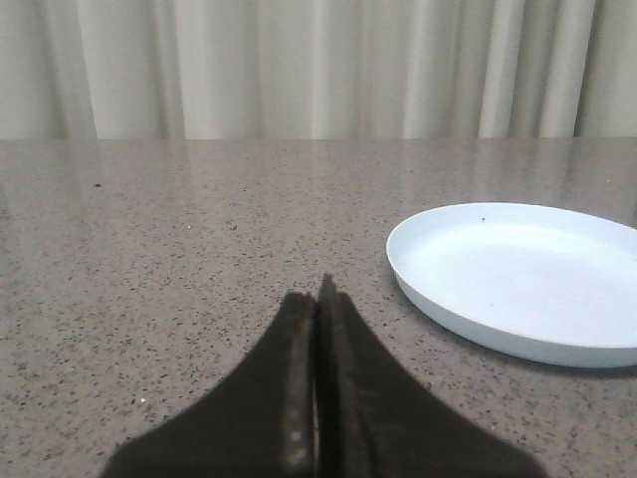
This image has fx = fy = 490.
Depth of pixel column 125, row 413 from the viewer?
21.3 centimetres
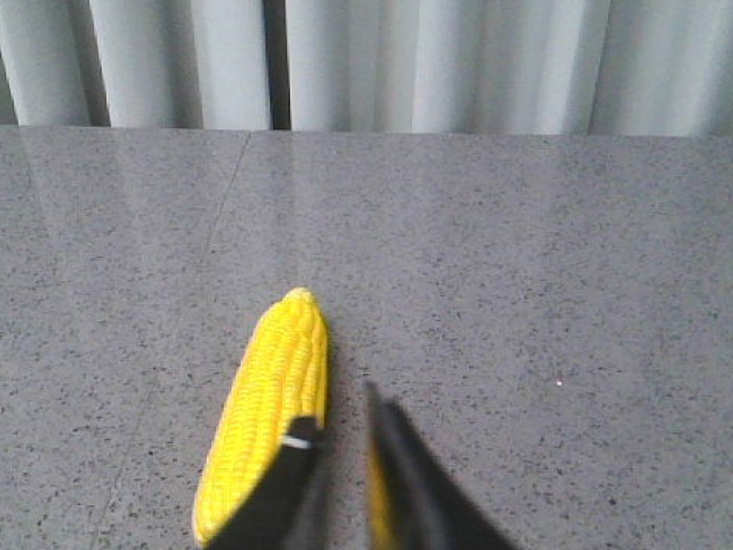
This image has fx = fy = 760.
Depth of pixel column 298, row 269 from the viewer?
52.3 centimetres
